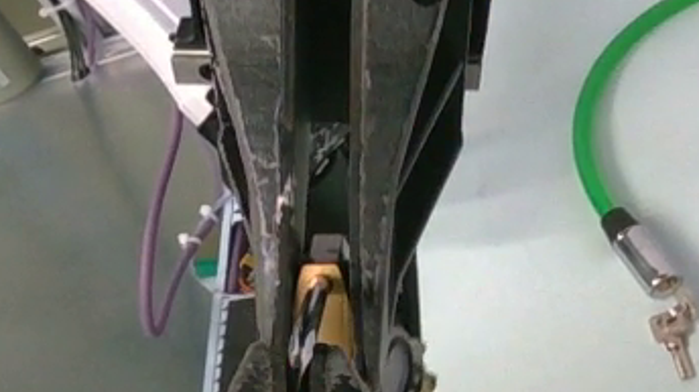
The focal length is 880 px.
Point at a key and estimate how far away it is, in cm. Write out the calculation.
Pixel: (673, 323)
Edge pixels: (668, 309), (686, 378)
Span in pixels = √((686 - 668)² + (378 - 309)²) = 71 px
True span ≈ 3.8 cm
Distance = focal length × true span / span in pixels = 880 × 3.8 / 71 = 47.1 cm
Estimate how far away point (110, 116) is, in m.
0.78
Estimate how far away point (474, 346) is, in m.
0.52
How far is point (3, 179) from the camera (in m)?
0.78
